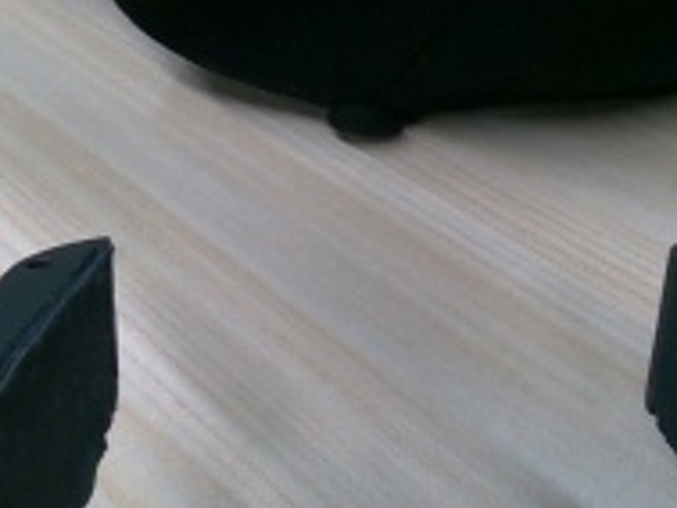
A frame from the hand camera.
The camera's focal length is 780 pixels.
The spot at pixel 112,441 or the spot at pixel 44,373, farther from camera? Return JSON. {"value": "spot at pixel 112,441"}
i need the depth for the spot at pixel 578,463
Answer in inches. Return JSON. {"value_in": 4.9}
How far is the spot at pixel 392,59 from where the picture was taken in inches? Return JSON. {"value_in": 6.2}
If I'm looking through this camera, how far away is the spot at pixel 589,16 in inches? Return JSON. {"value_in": 5.7}
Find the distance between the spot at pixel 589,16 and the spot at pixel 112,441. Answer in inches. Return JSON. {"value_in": 4.5}
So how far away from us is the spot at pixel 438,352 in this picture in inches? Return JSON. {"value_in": 5.4}
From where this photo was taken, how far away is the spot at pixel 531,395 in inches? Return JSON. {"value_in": 5.2}
